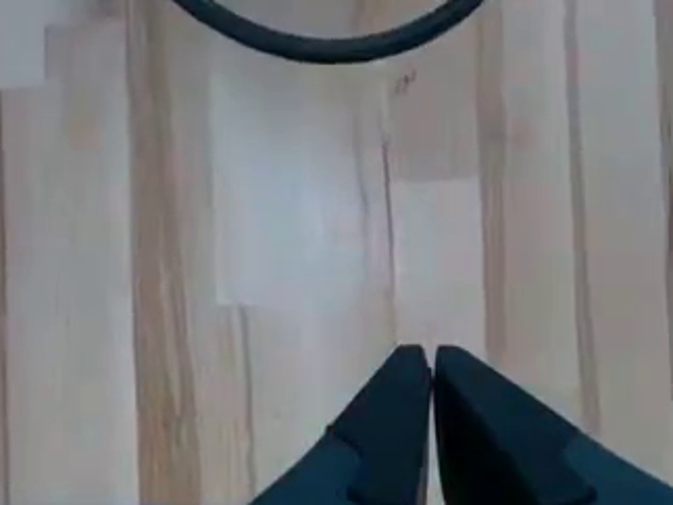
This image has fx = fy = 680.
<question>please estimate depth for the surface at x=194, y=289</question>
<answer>35.9 cm.</answer>
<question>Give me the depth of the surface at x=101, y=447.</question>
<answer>36.1 cm.</answer>
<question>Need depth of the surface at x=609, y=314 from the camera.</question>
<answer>33.3 cm.</answer>
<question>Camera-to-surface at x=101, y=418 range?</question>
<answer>36.2 cm.</answer>
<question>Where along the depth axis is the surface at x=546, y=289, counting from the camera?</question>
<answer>33.7 cm.</answer>
